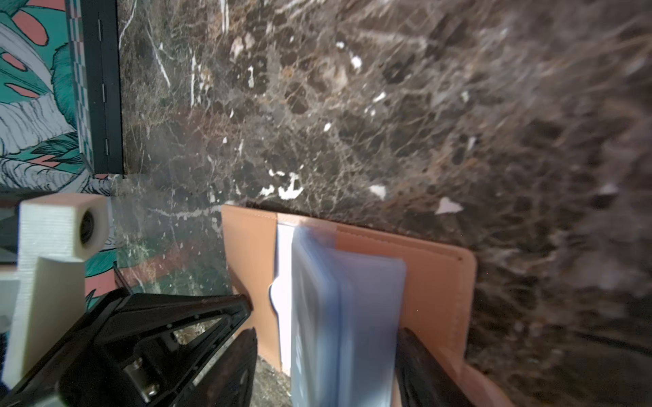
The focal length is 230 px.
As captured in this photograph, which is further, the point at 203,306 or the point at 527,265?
the point at 203,306

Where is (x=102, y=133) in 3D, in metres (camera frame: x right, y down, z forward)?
(-0.339, -0.108, 0.350)

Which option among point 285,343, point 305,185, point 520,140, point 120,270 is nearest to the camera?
point 520,140

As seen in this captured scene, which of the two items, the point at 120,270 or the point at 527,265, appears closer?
the point at 527,265

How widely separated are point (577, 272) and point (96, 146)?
520 mm

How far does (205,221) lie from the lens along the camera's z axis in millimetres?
213

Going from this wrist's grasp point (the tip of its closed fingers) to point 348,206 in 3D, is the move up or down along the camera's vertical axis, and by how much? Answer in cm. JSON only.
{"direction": "up", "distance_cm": 5.2}

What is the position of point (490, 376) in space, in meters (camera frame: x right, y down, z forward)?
(0.061, 0.056, 0.082)

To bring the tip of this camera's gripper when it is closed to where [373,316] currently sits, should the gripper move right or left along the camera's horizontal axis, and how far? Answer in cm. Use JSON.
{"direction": "right", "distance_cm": 1.9}

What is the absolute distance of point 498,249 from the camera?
0.253ft

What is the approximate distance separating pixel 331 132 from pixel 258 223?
0.076 m

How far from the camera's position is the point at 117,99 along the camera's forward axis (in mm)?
347

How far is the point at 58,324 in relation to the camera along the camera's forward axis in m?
0.129

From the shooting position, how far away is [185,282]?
0.861ft

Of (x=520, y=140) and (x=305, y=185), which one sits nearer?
(x=520, y=140)

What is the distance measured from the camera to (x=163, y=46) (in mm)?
232

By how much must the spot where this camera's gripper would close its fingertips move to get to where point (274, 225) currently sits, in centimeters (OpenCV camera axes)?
(-3.1, -4.1, 4.7)

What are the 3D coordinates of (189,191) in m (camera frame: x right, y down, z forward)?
(-0.133, -0.016, 0.228)

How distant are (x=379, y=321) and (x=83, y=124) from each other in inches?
20.93

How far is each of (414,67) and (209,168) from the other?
0.575 feet

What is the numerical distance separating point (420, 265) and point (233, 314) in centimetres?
13.5

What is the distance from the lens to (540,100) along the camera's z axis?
0.067 meters

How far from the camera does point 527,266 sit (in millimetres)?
73

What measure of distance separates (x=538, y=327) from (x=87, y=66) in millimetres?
511

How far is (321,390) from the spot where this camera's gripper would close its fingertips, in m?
0.016

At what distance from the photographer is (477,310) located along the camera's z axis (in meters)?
0.083

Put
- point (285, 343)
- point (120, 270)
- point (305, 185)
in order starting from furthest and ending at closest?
point (120, 270) > point (285, 343) > point (305, 185)
